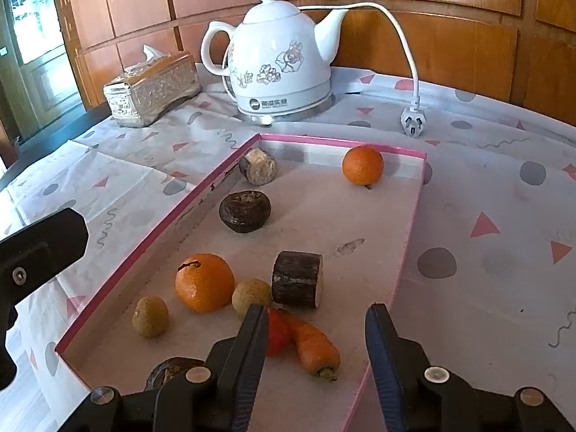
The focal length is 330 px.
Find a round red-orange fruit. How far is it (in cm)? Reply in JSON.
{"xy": [203, 277], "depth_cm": 19.9}
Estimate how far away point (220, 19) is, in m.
0.597
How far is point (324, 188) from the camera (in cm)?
31.2
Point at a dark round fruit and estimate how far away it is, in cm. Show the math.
Position in the image: (244, 212)
Opposite edges: (219, 211), (270, 211)
Size in the image = 270 − 219 = 51 px
Physical size ≈ 4.3 cm
Distance from the camera = focal length × physical size / size in the image = 330 × 4.3 / 51 = 27.8 cm
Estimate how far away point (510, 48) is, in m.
0.359
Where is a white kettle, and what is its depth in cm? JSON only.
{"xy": [280, 56], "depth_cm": 38.7}
